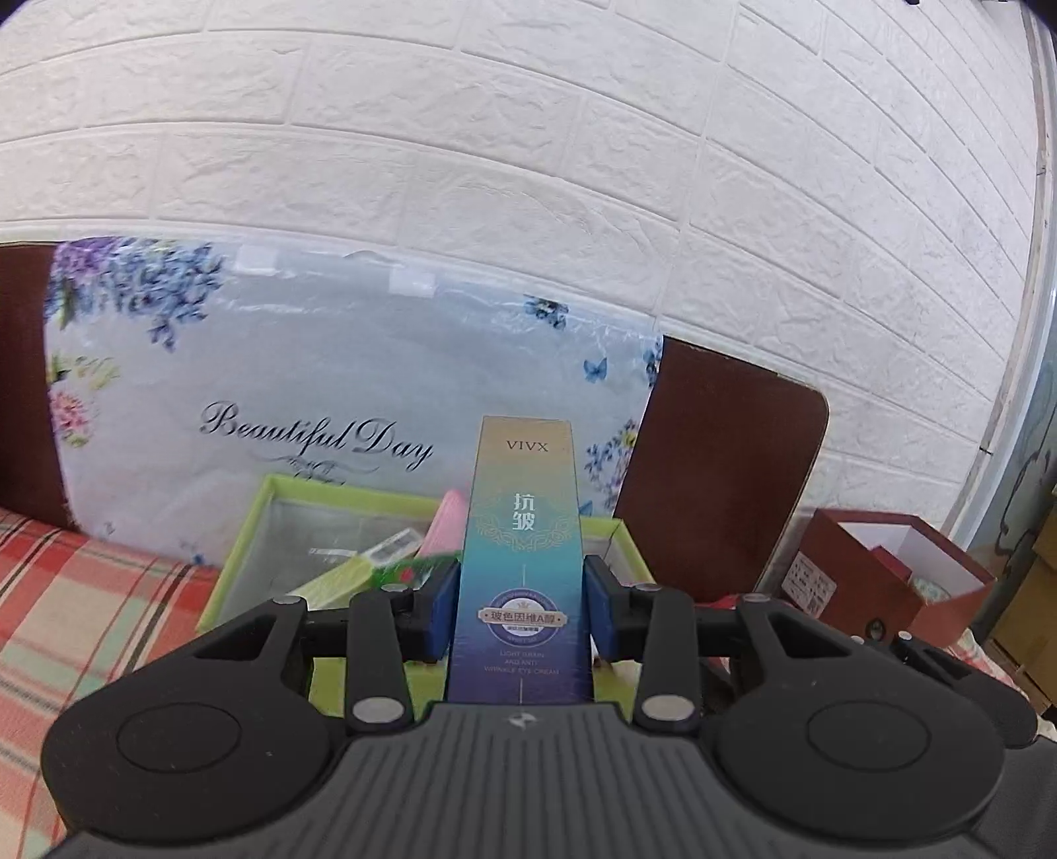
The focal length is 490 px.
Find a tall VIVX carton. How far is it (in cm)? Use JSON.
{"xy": [519, 648], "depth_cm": 11.2}
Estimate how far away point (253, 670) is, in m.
0.063
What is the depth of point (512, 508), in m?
0.149
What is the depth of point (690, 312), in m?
0.367
